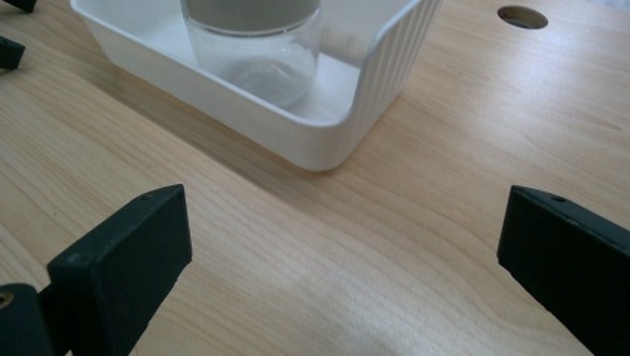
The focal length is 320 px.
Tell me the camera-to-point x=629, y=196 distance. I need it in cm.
19.9
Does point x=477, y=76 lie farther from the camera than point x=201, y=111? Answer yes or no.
Yes.
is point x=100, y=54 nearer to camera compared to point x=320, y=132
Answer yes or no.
No.
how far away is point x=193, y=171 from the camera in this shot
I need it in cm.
19.9
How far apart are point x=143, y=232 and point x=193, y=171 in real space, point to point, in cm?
13.6
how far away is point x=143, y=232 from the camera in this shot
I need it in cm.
7.0
